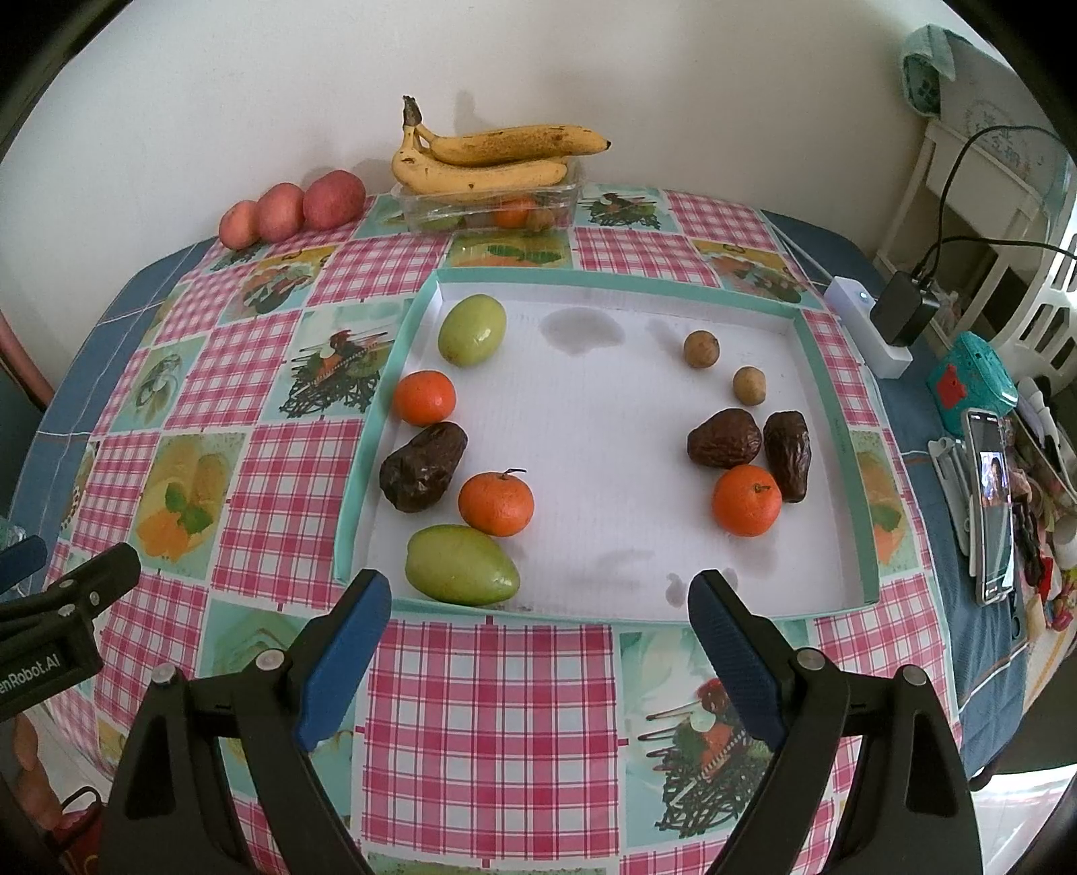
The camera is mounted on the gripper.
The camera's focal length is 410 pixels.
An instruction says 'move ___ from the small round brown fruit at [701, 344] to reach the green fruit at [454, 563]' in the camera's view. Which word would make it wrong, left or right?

right

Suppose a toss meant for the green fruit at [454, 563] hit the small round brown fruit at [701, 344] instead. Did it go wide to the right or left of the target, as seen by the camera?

right

